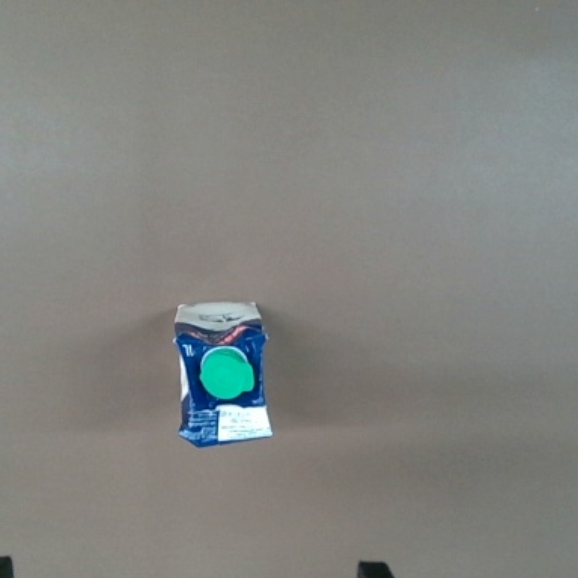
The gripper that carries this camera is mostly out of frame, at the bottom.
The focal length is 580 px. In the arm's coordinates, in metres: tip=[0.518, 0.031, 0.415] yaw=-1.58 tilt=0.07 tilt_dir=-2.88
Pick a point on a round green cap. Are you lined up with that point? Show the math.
Round green cap: pixel (228, 377)
Where the gripper would land: (203, 391)
Gap right in the image ≈ 0.016 m
Gap up in the image ≈ 0.011 m
Image right, in the arm's axes = (cos(yaw), sin(yaw)) = (cos(-1.58), sin(-1.58)) = (-0.009, -1.000)
Image up, in the arm's axes = (-sin(yaw), cos(yaw)) = (1.000, -0.009)
Move = gap right × image right + gap up × image up = 0.016 × (-0.009, -1.000) + 0.011 × (1.000, -0.009) = (0.011, -0.016) m
Target = tip + move = (0.518, 0.031) + (0.011, -0.016) = (0.529, 0.015) m
Length of the move = √(0.011² + (-0.016)²) = 0.019 m
Lined up (within 0.02 m)? 0.019 < 0.02, so yes
